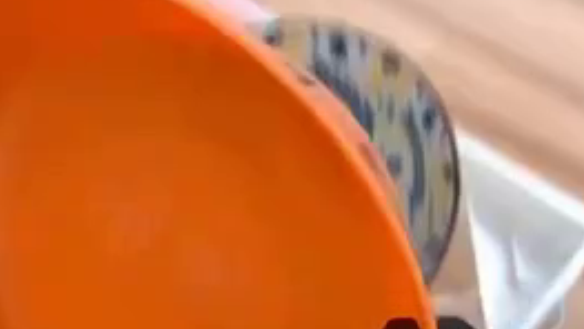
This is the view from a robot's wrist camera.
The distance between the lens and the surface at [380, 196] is ninety-three millimetres.
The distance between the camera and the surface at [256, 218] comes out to one hundred thirty-seven millimetres.
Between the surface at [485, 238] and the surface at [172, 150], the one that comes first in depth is the surface at [172, 150].
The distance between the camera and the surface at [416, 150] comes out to two hundred twenty-eight millimetres.
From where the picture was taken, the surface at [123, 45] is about one hundred thirty-four millimetres away.
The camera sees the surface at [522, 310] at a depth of two hundred thirty-eight millimetres.
